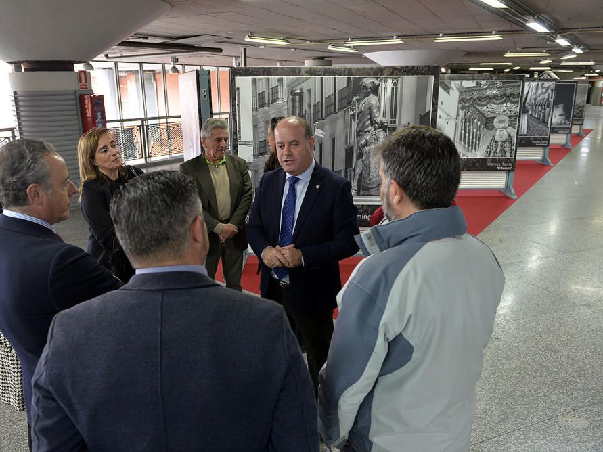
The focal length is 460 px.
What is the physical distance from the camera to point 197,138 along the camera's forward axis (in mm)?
5394

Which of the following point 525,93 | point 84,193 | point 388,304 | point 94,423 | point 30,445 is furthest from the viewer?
point 525,93

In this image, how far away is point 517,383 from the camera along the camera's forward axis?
3.29 m

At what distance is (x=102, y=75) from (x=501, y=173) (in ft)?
46.8

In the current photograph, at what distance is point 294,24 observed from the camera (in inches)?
437

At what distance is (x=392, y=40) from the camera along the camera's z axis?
14089 mm

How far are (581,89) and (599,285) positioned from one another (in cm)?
1629

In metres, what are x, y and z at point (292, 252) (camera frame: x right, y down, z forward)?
(-0.06, 0.15, 2.64)

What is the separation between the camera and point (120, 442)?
1.04m

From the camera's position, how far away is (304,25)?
1133 cm

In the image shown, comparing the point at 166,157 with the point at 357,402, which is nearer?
the point at 357,402

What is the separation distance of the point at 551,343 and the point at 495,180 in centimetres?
643

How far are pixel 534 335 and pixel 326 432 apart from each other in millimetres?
3095

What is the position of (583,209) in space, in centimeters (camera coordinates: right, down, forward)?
(504, -30, 832)

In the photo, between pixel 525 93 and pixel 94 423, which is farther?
pixel 525 93

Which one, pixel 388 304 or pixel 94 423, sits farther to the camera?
pixel 388 304

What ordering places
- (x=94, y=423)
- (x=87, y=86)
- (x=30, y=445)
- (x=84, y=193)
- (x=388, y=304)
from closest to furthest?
1. (x=94, y=423)
2. (x=388, y=304)
3. (x=30, y=445)
4. (x=84, y=193)
5. (x=87, y=86)

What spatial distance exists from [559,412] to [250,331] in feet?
9.20

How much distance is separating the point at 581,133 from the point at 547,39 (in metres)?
9.99

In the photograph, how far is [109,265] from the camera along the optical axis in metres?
2.94

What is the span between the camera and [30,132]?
7.80 m

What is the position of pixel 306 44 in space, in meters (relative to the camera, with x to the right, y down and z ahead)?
(0.17, -5.96, 15.15)

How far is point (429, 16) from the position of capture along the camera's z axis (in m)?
10.1
